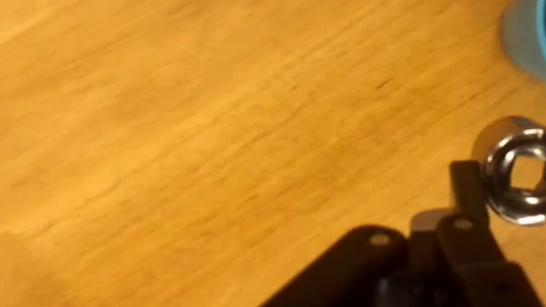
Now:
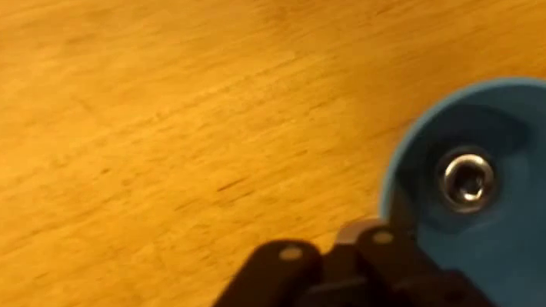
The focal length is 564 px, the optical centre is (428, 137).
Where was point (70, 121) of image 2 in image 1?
[265, 54]
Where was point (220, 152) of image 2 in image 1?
[374, 60]
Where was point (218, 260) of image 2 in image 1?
[386, 140]
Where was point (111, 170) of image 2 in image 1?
[300, 85]
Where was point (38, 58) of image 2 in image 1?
[233, 10]
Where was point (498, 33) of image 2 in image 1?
out of view
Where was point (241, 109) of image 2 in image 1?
[384, 25]
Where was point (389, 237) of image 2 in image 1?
on the gripper
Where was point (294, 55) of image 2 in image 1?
out of view
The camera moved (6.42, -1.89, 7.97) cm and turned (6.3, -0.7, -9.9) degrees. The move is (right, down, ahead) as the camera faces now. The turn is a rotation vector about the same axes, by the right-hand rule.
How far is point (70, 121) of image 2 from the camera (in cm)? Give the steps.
Same point in image 1: (265, 54)
Lens distortion: small
With the camera's turn undone = (265, 54) rotated by (-6.3, 0.7, 9.9) degrees = (286, 91)
Parallax in x = 286 − 70 = 216 px
Pixels from centre = 286 − 428 = -142 px
Depth = (focal length × move right − pixels from centre × move ahead) ÷ parallax = (564 × 6.42 − (-142) × 7.97) ÷ 216 = (3620.88 − (-1131.74)) ÷ 216 = 4752.62 ÷ 216 = 22.0 cm
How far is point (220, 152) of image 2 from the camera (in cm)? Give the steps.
Same point in image 1: (374, 60)
Lens distortion: small
With the camera's turn undone = (374, 60) rotated by (-6.3, 0.7, 9.9) degrees = (390, 115)
Parallax in x = 390 − 220 = 170 px
Pixels from centre = 390 − 428 = -38 px
Depth = (focal length × move right − pixels from centre × move ahead) ÷ parallax = (564 × 6.42 − (-38) × 7.97) ÷ 170 = (3620.88 − (-302.86)) ÷ 170 = 3923.74 ÷ 170 = 23.1 cm
